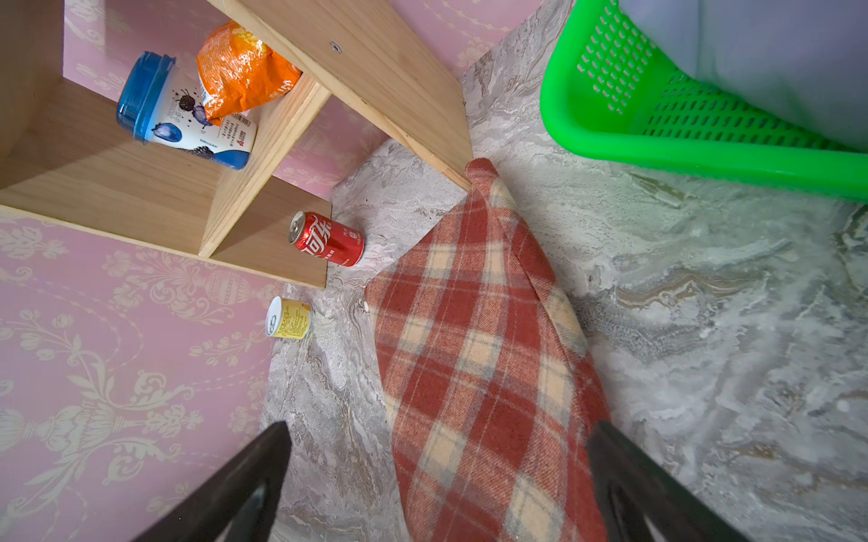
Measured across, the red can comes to 2.4 inches.
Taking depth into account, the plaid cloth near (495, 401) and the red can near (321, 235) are 14.0 inches apart.
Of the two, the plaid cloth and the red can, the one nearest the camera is the plaid cloth.
